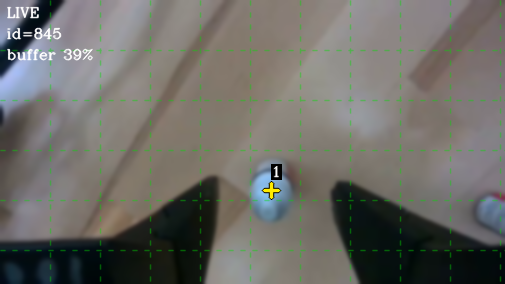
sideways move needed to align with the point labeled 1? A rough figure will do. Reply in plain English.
Looks like 4 mm to the left.
